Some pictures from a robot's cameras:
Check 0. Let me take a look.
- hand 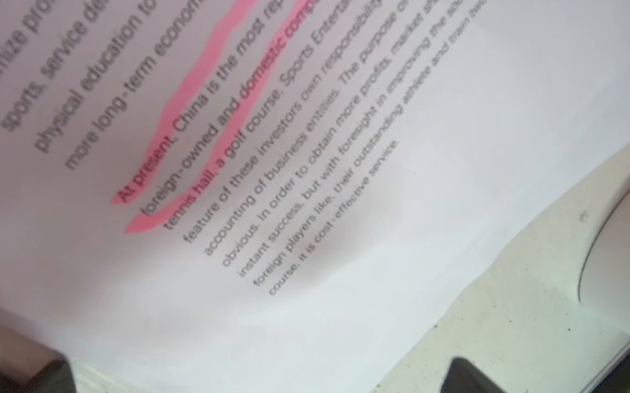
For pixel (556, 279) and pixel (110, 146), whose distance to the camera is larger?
pixel (556, 279)
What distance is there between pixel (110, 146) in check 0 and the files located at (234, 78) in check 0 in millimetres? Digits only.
31
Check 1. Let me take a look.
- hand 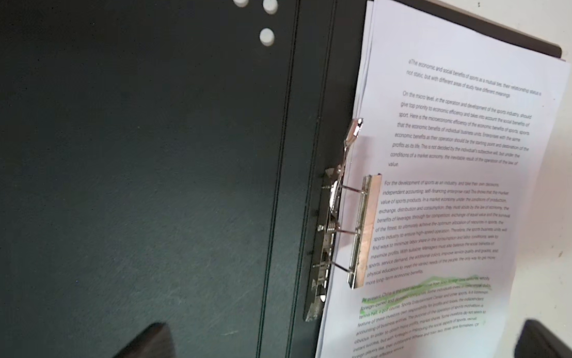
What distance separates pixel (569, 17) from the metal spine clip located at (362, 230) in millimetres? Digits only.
263
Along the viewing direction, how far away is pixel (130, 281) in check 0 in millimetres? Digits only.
87
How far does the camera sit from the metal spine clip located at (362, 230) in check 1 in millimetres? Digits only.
215
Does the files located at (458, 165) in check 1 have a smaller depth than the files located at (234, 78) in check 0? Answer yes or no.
no
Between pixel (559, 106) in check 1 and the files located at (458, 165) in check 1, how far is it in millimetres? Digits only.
141
